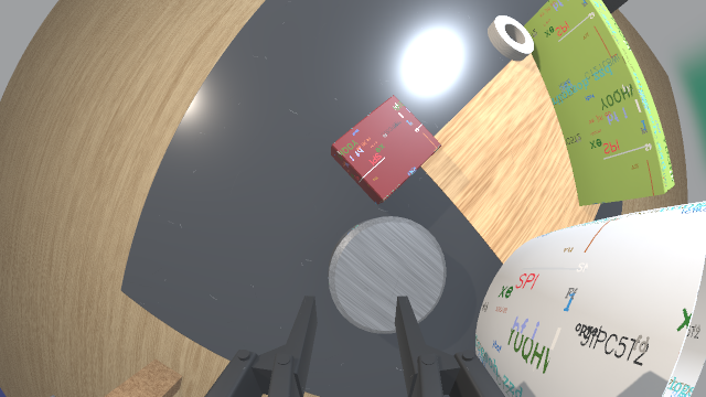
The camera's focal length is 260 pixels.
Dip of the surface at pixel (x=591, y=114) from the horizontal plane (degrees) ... 90°
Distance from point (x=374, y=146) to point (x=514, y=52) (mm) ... 220 mm
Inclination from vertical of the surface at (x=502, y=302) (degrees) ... 10°
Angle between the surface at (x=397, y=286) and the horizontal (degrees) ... 0°
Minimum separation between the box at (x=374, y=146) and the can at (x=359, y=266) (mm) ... 11 mm
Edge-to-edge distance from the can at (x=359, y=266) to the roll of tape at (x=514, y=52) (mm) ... 236 mm
